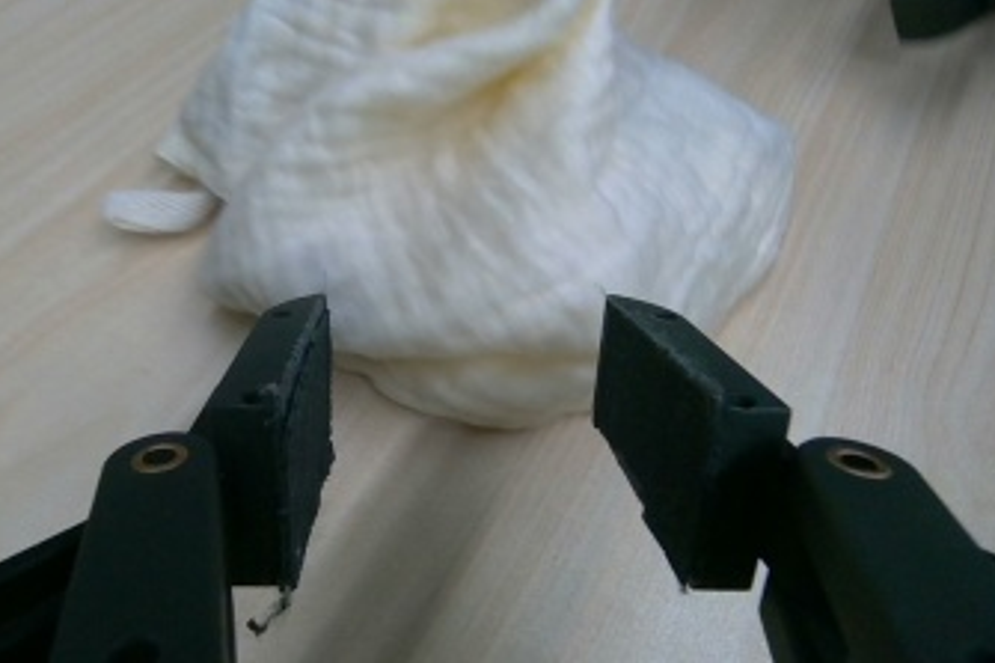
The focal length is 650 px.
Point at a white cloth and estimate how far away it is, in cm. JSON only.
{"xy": [473, 167], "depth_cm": 12.9}
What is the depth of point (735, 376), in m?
0.075
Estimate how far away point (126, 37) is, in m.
0.199
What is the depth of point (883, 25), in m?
0.230
